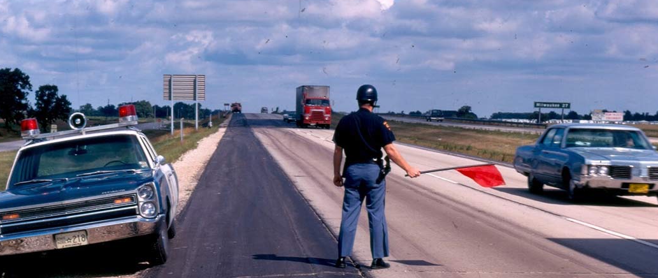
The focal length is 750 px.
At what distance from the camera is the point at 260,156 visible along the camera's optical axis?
1235 inches

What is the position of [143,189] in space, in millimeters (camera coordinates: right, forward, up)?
(-2044, 8192, -556)

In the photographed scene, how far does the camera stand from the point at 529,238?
10.7 metres

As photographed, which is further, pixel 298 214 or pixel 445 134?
pixel 445 134

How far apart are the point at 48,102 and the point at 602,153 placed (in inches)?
2350

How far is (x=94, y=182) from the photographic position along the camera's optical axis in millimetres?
8484

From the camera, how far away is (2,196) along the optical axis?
8.38m

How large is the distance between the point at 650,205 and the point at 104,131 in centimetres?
1100

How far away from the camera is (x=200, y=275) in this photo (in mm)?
8082

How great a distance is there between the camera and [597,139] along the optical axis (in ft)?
52.9

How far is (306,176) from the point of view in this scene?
21.7m

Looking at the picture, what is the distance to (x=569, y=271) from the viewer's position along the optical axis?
27.6ft

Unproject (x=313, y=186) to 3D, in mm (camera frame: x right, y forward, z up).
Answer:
(-379, 18551, -1176)

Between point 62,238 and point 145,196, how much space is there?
0.97 m

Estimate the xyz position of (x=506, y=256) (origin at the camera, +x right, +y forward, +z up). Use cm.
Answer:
(219, 928, -144)

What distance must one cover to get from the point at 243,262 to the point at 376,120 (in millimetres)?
2358

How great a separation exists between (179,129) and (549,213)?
2550 inches

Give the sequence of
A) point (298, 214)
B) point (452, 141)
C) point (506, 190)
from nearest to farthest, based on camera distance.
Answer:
point (298, 214) → point (506, 190) → point (452, 141)

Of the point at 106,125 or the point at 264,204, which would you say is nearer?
the point at 106,125

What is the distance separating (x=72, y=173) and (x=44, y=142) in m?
0.64

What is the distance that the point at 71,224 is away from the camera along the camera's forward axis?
791cm

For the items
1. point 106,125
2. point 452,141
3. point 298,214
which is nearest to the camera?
point 106,125
